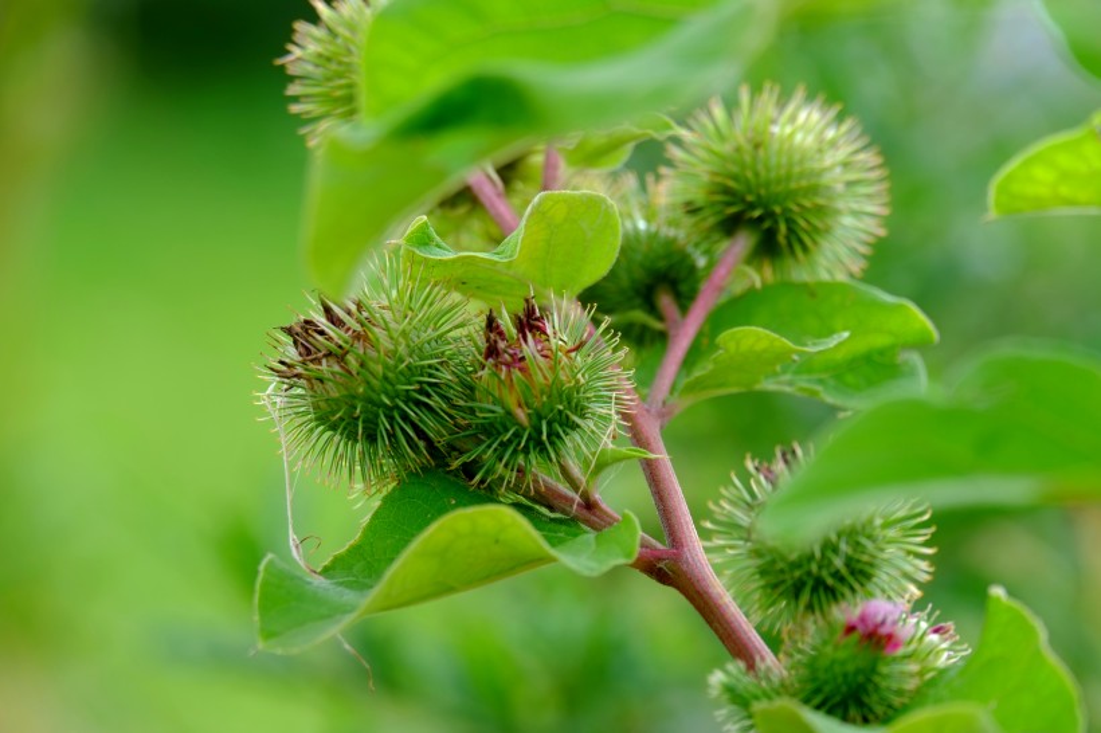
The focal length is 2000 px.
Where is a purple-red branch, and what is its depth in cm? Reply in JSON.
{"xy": [658, 471], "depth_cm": 25.7}
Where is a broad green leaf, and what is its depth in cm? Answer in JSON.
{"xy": [426, 560], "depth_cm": 22.2}
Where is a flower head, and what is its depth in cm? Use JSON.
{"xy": [369, 379], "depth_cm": 26.3}
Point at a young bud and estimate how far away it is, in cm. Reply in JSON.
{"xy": [821, 564], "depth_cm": 27.5}
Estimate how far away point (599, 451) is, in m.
0.260
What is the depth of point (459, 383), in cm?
26.5
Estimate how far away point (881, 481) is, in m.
0.188
